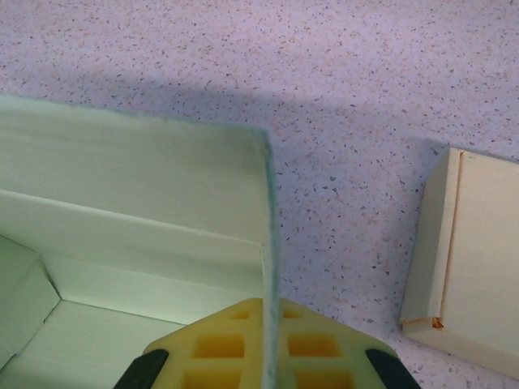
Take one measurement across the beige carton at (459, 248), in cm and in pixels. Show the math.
Actual size ≈ 11.2 cm
Edges: (459, 149), (459, 357)
Size in pixels = 357 − 149 = 208 px
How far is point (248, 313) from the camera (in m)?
0.081
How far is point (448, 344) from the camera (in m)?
0.154
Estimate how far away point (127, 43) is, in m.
0.308
